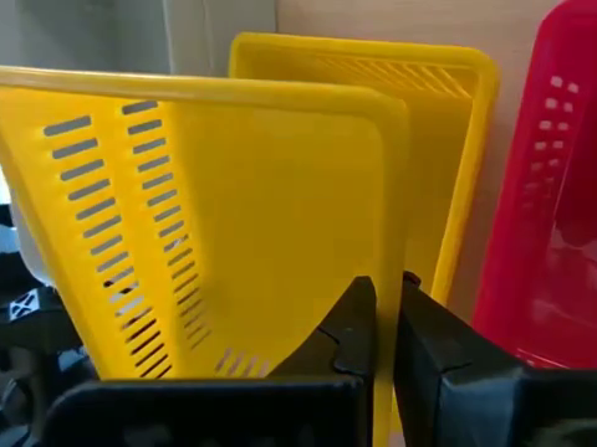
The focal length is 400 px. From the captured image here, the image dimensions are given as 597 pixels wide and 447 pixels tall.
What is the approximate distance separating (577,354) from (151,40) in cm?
34.6

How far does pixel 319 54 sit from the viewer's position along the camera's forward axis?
0.169m

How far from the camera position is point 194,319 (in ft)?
0.609

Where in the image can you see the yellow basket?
(222, 212)

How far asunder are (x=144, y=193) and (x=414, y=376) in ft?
0.415

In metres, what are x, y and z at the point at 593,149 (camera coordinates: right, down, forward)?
(0.122, -0.031, 0.154)

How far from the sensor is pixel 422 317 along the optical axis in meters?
0.078

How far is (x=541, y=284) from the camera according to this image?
0.175 metres

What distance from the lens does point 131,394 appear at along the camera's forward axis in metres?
0.036

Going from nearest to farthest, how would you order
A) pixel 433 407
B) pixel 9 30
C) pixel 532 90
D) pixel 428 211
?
1. pixel 433 407
2. pixel 532 90
3. pixel 428 211
4. pixel 9 30

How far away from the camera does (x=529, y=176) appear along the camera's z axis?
0.127 meters

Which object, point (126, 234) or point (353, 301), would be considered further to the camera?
point (126, 234)

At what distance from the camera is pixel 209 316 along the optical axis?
7.50 inches

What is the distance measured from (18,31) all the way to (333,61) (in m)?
0.224

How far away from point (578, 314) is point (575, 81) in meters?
0.103

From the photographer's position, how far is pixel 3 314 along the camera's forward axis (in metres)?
0.549

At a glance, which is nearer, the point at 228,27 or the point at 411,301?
the point at 411,301

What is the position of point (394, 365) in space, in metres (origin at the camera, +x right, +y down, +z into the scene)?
(0.021, 0.031, 0.085)
